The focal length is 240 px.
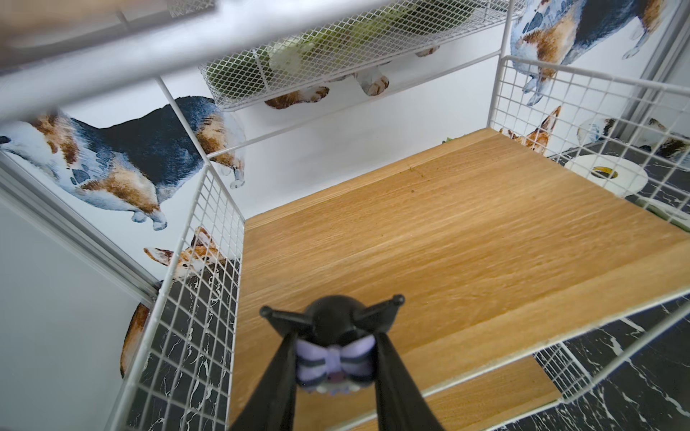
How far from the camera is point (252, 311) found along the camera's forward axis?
18.0 cm

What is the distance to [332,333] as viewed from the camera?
0.085 meters

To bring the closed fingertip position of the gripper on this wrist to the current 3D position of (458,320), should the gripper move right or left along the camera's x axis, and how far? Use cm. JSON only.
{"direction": "right", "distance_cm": 7.2}

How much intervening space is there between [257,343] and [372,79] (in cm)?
40.5

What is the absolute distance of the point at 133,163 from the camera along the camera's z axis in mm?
406

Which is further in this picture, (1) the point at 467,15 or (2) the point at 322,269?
(1) the point at 467,15

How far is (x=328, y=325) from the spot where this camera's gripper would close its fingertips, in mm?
15

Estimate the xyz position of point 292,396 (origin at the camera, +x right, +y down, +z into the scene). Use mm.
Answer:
(-12, 47, 65)

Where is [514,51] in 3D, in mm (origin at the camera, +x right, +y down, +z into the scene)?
(319, -268, 433)

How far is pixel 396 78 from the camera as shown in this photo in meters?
0.420

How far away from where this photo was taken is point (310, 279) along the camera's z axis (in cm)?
18.8

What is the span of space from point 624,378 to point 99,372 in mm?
804

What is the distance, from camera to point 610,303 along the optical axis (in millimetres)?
131

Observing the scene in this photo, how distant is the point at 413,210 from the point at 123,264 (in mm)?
614

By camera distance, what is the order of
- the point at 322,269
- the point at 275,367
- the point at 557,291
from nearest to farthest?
the point at 275,367
the point at 557,291
the point at 322,269

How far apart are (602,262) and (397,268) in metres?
0.122

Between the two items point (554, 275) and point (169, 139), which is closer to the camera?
point (554, 275)

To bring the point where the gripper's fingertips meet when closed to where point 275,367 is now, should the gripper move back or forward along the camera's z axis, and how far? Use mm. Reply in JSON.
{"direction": "back", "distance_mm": 22}

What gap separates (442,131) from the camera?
49.2 centimetres

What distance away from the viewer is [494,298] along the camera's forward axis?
0.147 meters

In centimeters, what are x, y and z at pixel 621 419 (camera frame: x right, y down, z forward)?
(31.8, 22.0, 27.1)

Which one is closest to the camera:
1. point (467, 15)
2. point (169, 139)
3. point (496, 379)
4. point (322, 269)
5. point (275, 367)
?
point (275, 367)

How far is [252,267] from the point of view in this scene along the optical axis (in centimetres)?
21.0

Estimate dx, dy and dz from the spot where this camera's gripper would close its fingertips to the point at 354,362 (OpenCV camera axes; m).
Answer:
(0.006, -0.002, -0.014)

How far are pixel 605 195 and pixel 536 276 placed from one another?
3.58 inches

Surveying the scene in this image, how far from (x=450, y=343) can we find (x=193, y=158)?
1.490 feet

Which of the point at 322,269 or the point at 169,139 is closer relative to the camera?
the point at 322,269
